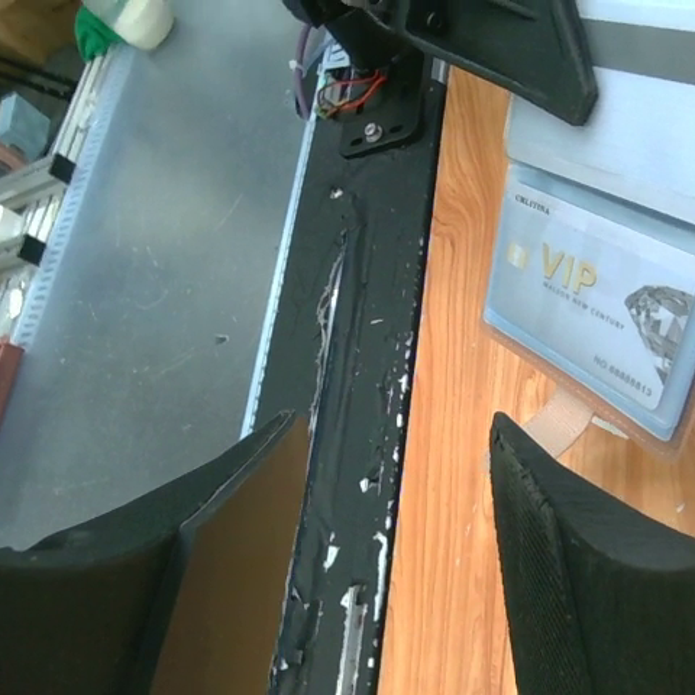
How far forward, along the gripper's axis, is the black base rail @ (352,335) from the tips of the jaws, in cm? Just the number.
Answer: 18.9
Is the black base rail @ (352,335) on the gripper's right or left side?
Answer: left
Along the gripper's forward direction, how far do the fingertips have left to the whitish-grey VIP card @ (598,306), in cm? Just the number.
Answer: 6.7
Exercise: find the lateral displacement from the fingertips to the whitish-grey VIP card @ (598,306). I need it in cm. Just the number. Count right as positive.
Answer: 6.8
